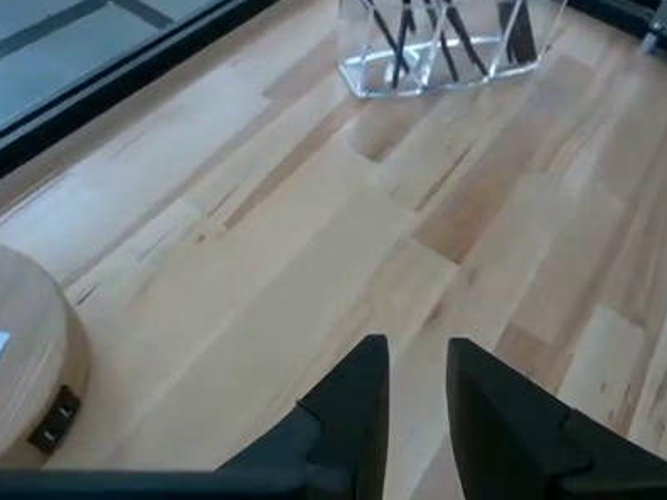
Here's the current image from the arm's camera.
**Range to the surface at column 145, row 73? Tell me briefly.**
Depth: 43.3 centimetres.

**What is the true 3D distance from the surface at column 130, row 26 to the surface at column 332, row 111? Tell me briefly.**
Roughly 176.0 centimetres in a straight line.

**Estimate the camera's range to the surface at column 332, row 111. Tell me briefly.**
43.6 centimetres from the camera.

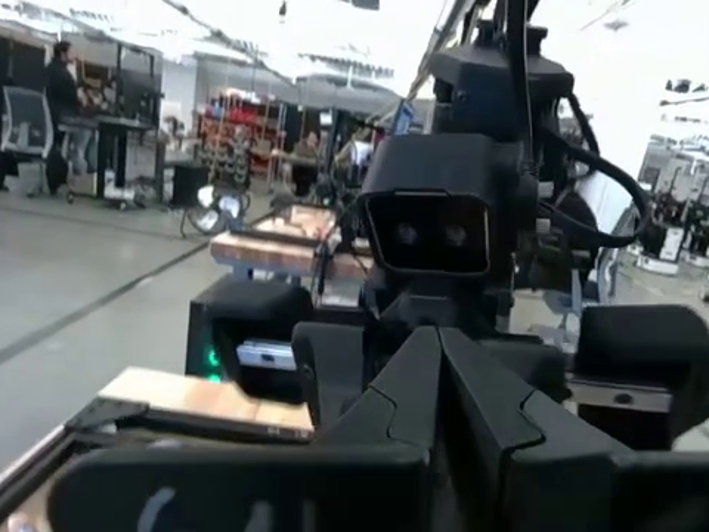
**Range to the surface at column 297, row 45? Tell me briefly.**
Depth: 493.5 centimetres.

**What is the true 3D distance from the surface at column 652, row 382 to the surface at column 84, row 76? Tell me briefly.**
Roughly 611.9 centimetres in a straight line.

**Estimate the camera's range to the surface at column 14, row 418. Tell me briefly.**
194.8 centimetres from the camera.

